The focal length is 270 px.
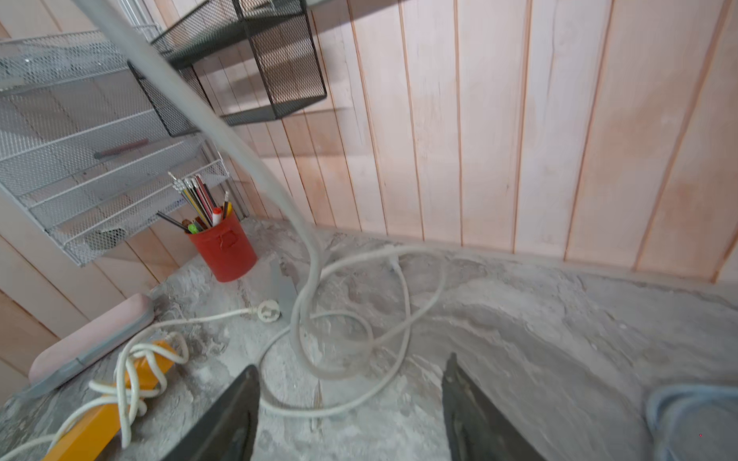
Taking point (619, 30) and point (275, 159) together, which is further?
point (275, 159)

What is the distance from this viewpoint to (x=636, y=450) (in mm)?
224

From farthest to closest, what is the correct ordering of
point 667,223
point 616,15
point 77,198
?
point 77,198, point 667,223, point 616,15

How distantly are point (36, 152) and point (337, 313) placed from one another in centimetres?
58.3

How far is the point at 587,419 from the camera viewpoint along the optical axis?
245 mm

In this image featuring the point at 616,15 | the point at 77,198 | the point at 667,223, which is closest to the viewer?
the point at 616,15

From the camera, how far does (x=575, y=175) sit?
351mm

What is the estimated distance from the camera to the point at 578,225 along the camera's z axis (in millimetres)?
377

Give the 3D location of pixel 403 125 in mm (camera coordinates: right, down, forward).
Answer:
(53, -155, 424)

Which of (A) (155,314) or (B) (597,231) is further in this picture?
(A) (155,314)

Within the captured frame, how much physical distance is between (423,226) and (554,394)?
0.293 metres

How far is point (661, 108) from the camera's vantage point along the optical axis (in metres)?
0.286

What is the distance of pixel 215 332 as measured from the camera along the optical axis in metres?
0.426

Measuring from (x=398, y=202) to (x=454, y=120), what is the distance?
0.546 ft

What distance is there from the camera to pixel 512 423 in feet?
0.832

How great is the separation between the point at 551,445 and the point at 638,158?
29.4 centimetres

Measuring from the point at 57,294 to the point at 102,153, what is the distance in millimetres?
276

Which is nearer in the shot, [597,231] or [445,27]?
[445,27]

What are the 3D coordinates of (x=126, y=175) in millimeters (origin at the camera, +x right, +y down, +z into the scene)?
(-503, -107, 520)

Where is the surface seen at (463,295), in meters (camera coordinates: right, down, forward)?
(0.128, 0.084, 0.375)

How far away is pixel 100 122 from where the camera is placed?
497mm

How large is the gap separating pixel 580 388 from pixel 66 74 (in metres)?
0.840

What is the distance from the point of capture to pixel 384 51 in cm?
38.1
